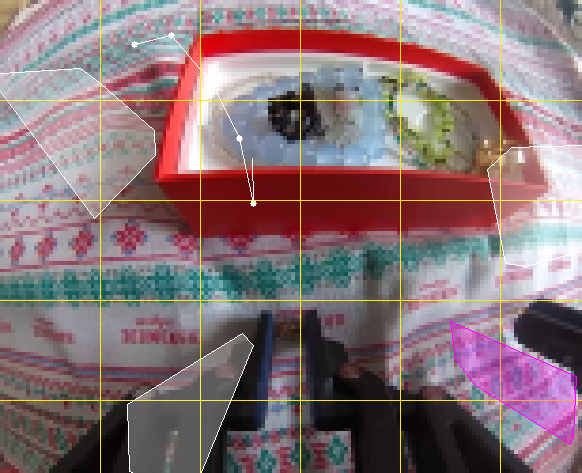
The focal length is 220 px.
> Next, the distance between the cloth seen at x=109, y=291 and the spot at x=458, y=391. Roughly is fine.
0.22m
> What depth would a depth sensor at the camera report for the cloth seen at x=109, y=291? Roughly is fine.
0.12m
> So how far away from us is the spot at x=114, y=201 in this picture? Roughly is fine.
0.13m
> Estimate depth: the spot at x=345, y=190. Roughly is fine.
0.10m
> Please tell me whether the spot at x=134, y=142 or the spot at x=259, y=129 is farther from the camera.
the spot at x=134, y=142
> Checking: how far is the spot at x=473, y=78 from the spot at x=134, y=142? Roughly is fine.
0.24m
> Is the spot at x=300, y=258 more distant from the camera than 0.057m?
yep
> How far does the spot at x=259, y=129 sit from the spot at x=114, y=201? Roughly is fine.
0.09m
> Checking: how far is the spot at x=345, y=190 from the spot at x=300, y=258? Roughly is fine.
0.05m
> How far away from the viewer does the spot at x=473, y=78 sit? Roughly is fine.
0.13m
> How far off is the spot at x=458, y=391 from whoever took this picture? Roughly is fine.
0.13m
